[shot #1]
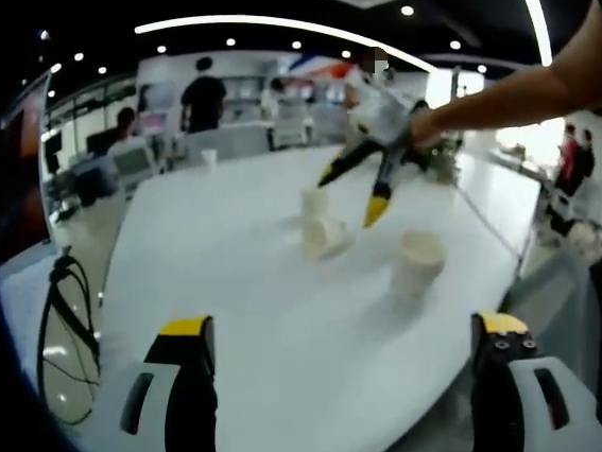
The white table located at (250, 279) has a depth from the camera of 382 mm.
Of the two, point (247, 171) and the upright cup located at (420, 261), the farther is point (247, 171).
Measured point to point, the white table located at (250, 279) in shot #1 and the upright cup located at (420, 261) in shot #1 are 274 mm apart.
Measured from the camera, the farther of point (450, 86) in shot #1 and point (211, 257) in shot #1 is point (450, 86) in shot #1.
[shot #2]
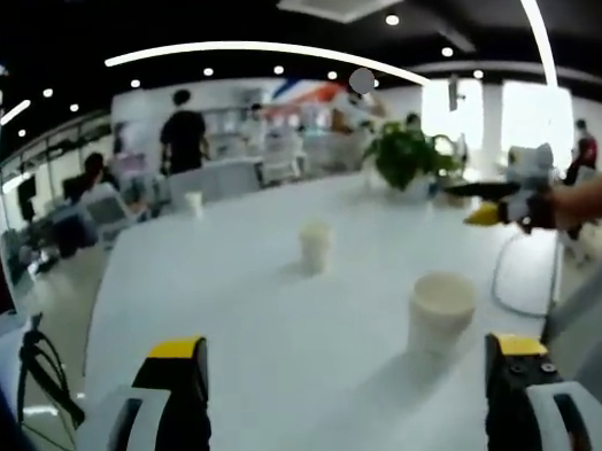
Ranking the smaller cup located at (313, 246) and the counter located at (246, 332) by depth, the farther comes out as the smaller cup.
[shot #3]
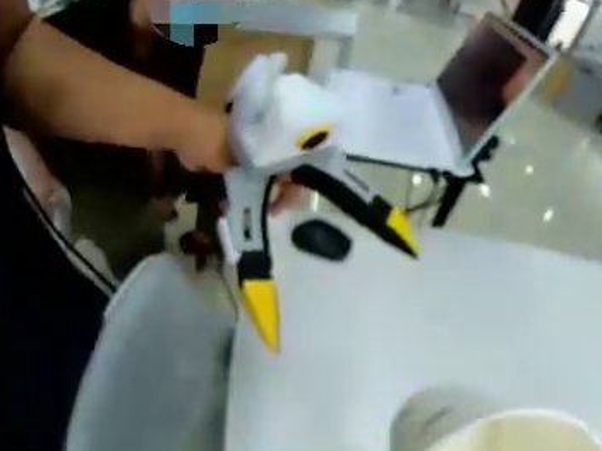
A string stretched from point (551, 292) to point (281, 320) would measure 584 mm.
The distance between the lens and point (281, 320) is 542 mm.
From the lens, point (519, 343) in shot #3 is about 550 mm away.
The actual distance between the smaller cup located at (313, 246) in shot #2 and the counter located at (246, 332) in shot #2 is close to 218 mm.
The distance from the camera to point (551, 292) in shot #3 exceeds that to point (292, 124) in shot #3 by 405 mm.
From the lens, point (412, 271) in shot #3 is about 641 mm away.
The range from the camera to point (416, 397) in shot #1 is 180 mm.
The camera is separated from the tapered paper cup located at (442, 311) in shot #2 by 205 mm.
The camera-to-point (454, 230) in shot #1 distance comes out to 504 mm.
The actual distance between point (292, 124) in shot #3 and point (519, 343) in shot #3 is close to 574 mm.
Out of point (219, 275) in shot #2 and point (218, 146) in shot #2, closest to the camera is point (219, 275) in shot #2.
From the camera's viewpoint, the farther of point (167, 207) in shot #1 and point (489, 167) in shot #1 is point (489, 167) in shot #1.
